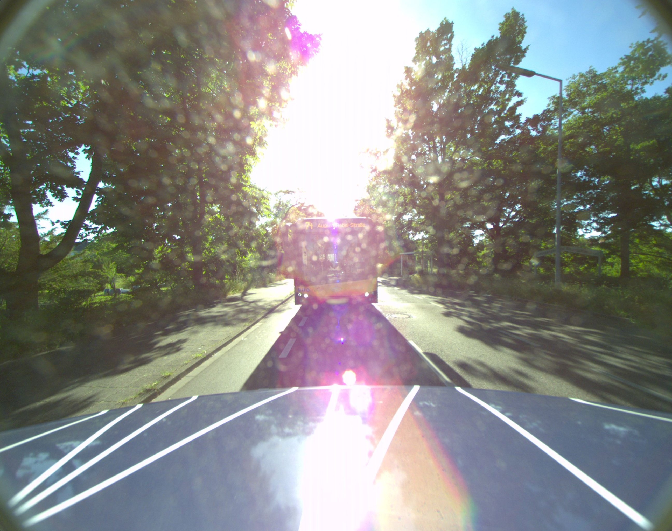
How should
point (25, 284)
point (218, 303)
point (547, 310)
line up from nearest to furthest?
point (25, 284)
point (547, 310)
point (218, 303)

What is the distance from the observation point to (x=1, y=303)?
500cm

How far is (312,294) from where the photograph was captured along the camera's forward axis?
6.86 metres

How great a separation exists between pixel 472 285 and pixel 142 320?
13.9 metres

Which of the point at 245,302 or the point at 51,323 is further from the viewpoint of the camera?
the point at 245,302

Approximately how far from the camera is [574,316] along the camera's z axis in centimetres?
682

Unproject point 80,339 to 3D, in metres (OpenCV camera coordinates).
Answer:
(-5.17, 1.44, 4.75)

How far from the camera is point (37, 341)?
14.5 feet

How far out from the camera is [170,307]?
24.0 ft

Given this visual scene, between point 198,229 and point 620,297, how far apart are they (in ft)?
50.4

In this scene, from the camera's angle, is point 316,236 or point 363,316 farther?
point 363,316

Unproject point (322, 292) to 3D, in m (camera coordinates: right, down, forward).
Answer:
(-0.43, 0.70, 6.81)

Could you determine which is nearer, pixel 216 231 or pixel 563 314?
pixel 563 314

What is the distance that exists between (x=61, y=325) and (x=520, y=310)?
1276 cm

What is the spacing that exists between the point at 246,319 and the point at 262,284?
934 centimetres

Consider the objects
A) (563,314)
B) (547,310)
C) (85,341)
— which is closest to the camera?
(85,341)

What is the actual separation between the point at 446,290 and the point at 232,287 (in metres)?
11.7

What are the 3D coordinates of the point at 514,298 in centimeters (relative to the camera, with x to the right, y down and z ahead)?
(730, 124, 974)

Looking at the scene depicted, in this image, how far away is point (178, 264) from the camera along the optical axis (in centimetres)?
1191

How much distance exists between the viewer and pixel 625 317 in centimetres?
584

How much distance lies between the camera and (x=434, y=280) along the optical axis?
575 inches

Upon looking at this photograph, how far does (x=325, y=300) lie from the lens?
22.4 ft

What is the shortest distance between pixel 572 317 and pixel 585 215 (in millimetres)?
9617
